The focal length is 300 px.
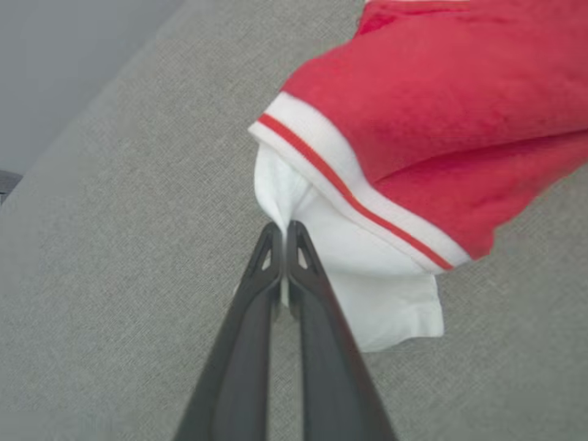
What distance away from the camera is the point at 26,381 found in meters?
0.222

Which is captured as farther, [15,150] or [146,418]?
[15,150]

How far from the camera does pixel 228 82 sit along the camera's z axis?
0.693ft

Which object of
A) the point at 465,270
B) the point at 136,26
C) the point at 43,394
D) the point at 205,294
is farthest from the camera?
the point at 136,26

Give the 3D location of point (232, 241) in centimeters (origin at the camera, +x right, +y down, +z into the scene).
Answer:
(-4.1, 1.3, 19.5)

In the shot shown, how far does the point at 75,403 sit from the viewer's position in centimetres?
20.8

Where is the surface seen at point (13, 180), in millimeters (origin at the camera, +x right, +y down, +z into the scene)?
(-471, -66, 454)

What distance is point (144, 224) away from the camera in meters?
0.210

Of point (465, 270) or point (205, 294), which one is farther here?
point (205, 294)

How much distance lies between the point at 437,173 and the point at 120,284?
0.703ft

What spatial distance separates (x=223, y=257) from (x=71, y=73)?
1.340 ft

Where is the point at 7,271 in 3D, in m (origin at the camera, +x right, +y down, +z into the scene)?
(-0.252, 0.045, 0.240)

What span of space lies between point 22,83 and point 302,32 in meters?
0.405

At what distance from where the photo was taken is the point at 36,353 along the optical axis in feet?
0.723

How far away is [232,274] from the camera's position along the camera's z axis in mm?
193

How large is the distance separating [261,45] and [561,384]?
0.277 meters

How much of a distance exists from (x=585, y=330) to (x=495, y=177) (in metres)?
0.102

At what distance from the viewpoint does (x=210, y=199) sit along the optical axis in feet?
0.662

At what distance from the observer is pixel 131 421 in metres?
0.197

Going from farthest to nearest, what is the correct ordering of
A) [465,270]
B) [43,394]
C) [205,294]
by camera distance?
[43,394]
[205,294]
[465,270]

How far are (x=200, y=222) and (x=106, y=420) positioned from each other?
0.515 feet

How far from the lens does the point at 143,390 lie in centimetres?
19.7

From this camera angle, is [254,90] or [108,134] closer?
[254,90]
